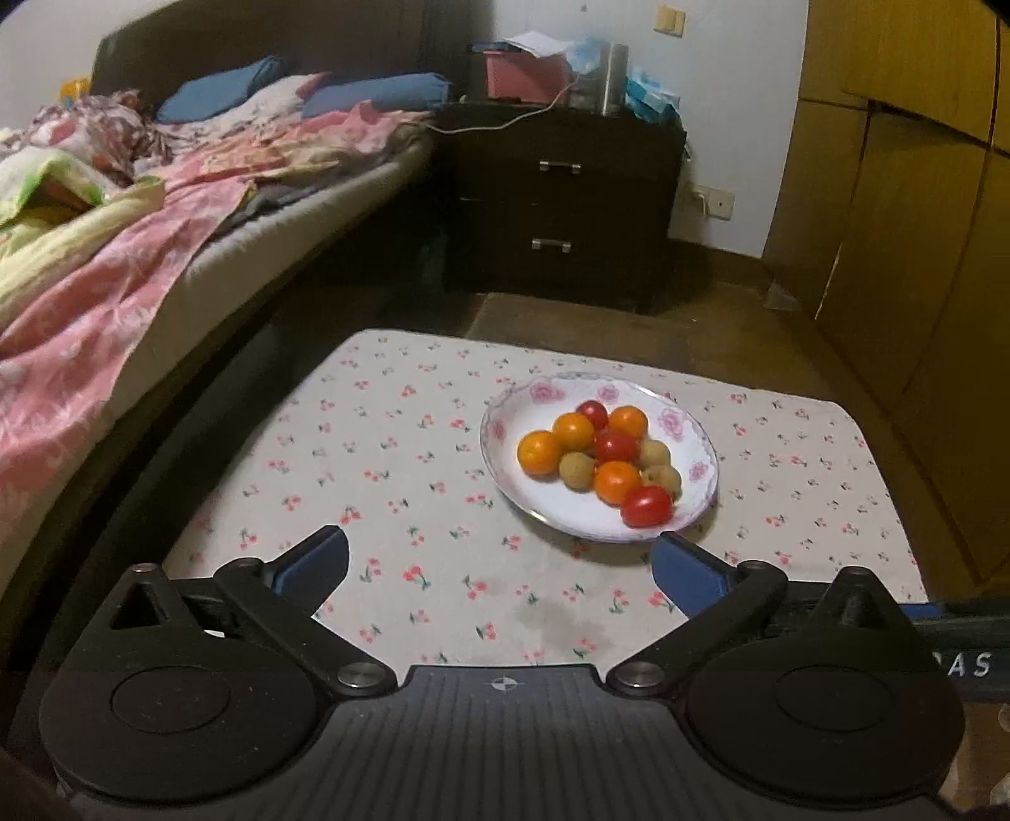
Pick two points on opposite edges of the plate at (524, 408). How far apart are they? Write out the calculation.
Real span ≈ 18.2 cm
Edges: (480, 430), (716, 485)
Span in the image = sqrt((716 - 480)^2 + (485 - 430)^2) = 242 px
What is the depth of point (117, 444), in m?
0.244
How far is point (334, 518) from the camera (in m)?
0.315
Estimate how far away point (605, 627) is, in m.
0.270
